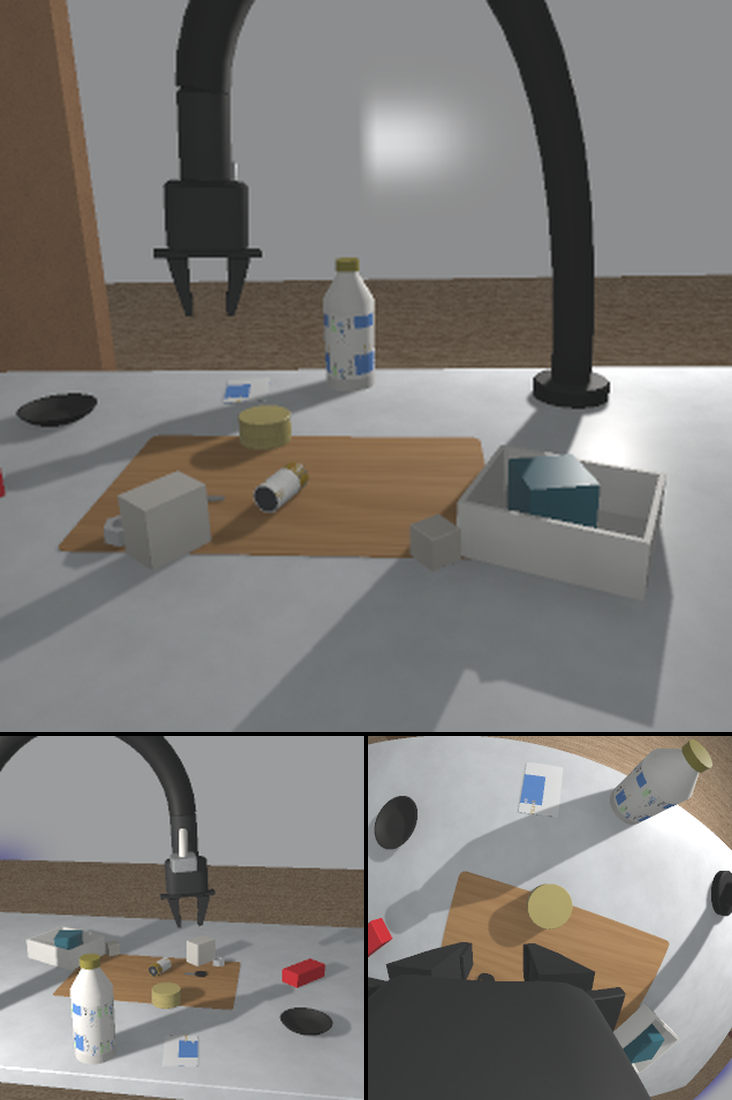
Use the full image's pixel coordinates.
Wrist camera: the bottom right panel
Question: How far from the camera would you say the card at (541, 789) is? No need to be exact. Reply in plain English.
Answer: The range from the camera to the card at (541, 789) is 23 cm.

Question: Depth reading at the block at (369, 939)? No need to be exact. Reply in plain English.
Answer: In this image, the depth of the block at (369, 939) is roughly 21 cm.

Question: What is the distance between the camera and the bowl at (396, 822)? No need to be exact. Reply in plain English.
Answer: In camera coordinates, the bowl at (396, 822) has a depth of 21 cm.

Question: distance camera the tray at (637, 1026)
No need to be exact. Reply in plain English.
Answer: The camera sees the tray at (637, 1026) at a depth of 29 cm.

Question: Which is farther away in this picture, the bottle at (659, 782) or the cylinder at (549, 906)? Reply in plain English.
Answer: Of the pair the bottle at (659, 782) and the cylinder at (549, 906), the one farther out is the cylinder.

